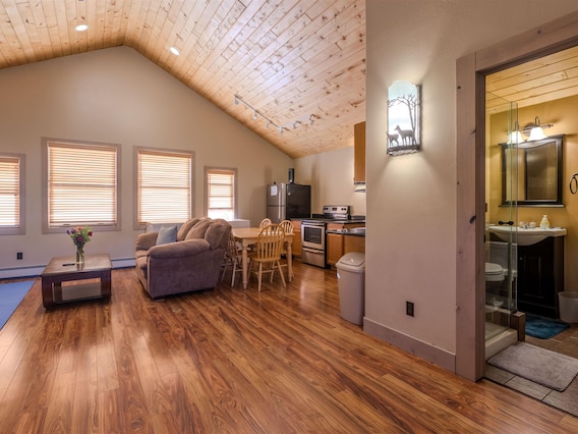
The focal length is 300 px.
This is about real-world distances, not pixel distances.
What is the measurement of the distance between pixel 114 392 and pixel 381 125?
270 centimetres

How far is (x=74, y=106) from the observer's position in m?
5.12

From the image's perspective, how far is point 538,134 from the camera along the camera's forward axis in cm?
337

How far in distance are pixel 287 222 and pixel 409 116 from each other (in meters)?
2.84

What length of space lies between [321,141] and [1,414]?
5.68 metres

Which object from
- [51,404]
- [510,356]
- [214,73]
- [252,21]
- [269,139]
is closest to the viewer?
[51,404]

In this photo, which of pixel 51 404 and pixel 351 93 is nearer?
pixel 51 404

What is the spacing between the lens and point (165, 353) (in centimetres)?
237

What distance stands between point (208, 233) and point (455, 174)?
2974mm

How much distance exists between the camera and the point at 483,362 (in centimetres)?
205

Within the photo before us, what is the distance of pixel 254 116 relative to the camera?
19.9 ft

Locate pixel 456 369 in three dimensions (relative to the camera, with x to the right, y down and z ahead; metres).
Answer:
(1.13, 1.03, 2.06)

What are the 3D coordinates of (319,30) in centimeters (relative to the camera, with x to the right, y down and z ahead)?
(35, -222, 360)

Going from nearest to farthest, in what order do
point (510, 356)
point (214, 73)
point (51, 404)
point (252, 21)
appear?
point (51, 404) → point (510, 356) → point (252, 21) → point (214, 73)

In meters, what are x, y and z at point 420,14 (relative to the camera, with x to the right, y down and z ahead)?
(0.96, -1.48, 2.22)

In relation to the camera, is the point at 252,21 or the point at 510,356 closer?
the point at 510,356

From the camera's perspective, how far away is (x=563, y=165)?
3231 millimetres

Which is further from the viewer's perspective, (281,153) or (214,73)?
(281,153)

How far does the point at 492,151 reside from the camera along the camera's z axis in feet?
7.95

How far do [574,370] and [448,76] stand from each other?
2215 mm

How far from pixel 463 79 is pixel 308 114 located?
141 inches

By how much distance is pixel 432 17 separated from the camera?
7.04 ft

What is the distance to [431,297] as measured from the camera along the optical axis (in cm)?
221
